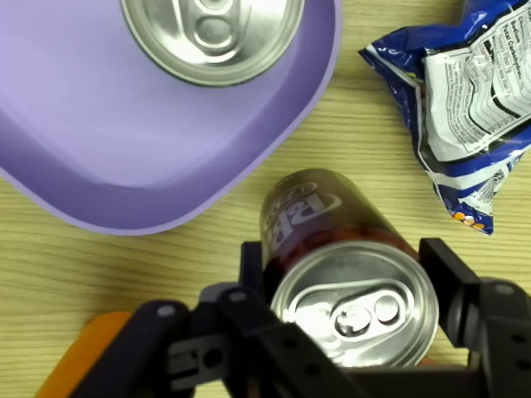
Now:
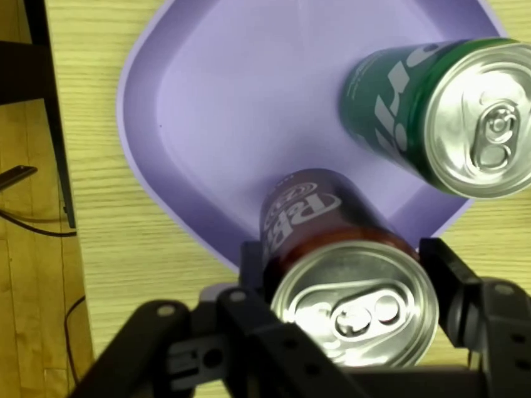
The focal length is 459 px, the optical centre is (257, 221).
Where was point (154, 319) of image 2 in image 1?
on the gripper
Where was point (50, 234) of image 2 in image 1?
out of view
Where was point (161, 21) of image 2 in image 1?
out of view
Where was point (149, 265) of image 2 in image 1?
out of view
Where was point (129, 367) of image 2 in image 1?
on the gripper
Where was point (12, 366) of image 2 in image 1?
out of view
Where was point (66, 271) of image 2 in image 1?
out of view
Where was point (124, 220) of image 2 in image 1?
out of view
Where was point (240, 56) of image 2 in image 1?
out of view
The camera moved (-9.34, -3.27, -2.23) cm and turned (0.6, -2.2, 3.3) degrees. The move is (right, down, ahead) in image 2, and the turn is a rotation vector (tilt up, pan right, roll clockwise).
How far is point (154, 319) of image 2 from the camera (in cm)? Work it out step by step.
Same point in image 1: it moves with the camera, so can't triangulate
Depth ≈ 11.2 cm
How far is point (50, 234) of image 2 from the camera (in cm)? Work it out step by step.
Same point in image 1: out of view, so can't triangulate
Depth ≈ 103.5 cm
